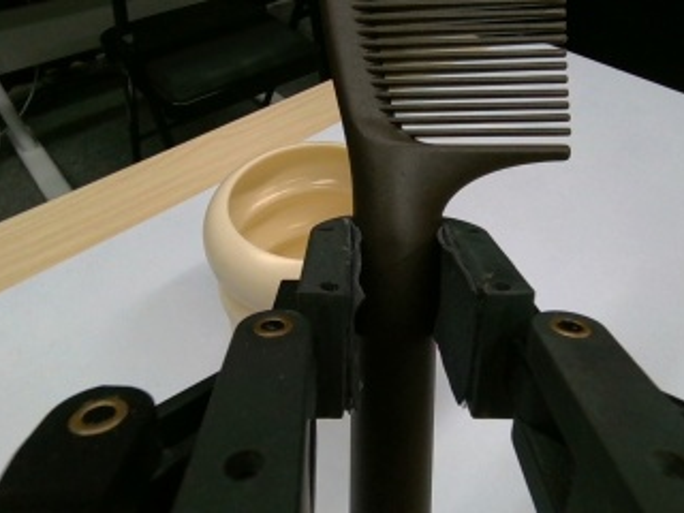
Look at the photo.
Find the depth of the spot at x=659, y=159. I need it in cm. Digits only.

38.7

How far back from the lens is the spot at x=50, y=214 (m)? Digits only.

0.380

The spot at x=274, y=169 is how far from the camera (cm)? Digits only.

23.5

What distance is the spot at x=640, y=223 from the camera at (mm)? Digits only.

333

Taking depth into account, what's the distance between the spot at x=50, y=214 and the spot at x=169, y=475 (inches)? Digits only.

15.1

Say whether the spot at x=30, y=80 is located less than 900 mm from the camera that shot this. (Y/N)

N

